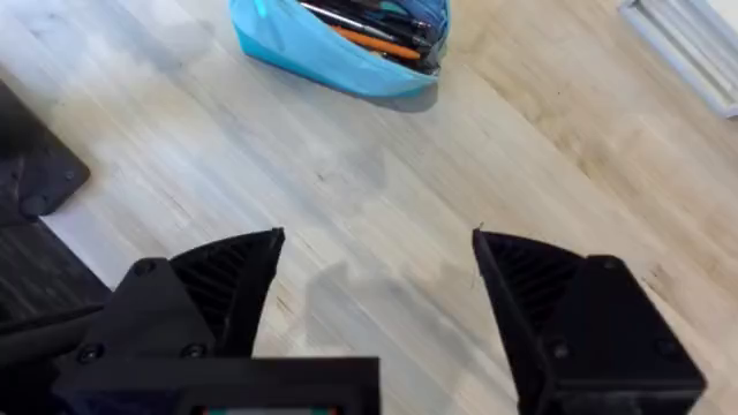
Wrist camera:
Report the depth value at the point at column 469, row 84.
A. 0.308m
B. 0.125m
C. 0.196m
D. 0.485m
D.
Report the depth value at the point at column 266, row 327.
A. 0.446m
B. 0.204m
C. 0.660m
D. 0.301m
A.
Report the depth value at the point at column 295, row 316.
A. 0.073m
B. 0.245m
C. 0.448m
D. 0.134m
C.
